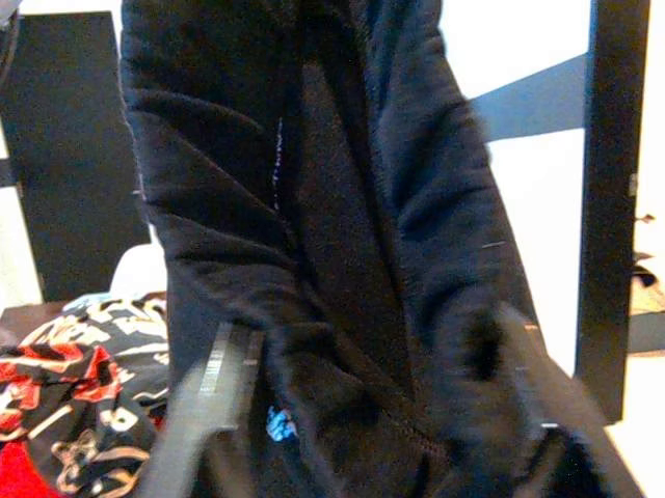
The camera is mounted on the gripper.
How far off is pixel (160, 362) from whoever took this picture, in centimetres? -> 53.3 centimetres or so.
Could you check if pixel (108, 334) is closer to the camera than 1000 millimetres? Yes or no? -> yes
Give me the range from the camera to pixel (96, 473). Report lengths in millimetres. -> The depth is 387 millimetres.
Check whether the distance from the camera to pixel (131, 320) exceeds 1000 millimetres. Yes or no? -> no
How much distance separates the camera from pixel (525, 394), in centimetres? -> Estimated at 7.1 centimetres.
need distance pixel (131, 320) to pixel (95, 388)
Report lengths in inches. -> Just about 7.4 inches.
